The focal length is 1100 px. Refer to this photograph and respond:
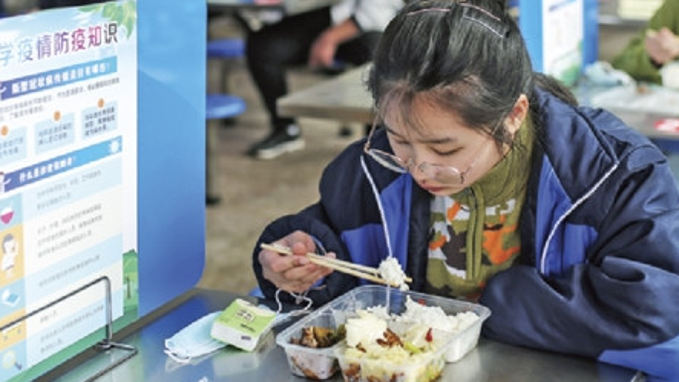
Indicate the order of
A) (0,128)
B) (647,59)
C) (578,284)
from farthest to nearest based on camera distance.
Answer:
(647,59) > (578,284) > (0,128)

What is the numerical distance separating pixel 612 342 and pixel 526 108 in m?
0.37

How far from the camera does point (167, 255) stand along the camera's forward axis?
155 centimetres

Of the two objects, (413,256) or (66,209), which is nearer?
(66,209)

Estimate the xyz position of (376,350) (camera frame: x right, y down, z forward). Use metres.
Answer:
(0.05, 0.19, 1.35)

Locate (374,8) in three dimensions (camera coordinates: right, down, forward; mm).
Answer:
(173, -895, 5365)

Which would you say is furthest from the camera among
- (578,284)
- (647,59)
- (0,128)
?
(647,59)

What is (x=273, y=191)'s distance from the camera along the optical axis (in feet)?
16.1

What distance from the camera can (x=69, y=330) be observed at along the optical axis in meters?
1.39

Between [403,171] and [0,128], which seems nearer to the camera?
[0,128]

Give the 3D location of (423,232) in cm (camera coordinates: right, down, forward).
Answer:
(13, 6, 168)

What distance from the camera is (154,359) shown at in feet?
4.75

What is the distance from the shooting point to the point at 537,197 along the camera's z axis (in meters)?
1.56

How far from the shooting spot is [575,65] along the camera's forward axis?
317cm

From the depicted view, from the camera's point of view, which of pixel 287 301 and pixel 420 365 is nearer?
pixel 420 365

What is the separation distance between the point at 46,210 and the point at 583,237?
72cm

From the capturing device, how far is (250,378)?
4.55ft

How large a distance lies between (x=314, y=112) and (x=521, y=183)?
1.46 meters

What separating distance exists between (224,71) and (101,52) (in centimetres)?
448

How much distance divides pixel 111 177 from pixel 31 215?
15 centimetres

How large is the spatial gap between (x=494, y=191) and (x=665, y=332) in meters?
0.35

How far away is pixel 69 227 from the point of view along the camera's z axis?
4.37 ft

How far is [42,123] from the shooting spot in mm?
1252
